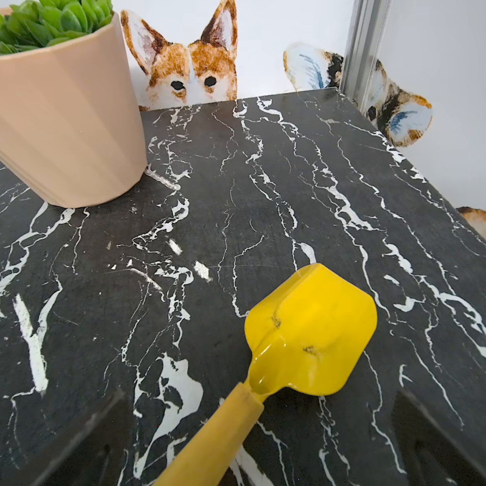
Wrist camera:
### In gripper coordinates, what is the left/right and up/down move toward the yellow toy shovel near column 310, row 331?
Move the gripper 0.026 metres to the right and 0.021 metres down.

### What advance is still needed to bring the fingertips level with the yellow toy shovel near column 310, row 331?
Around 0.055 metres to go.

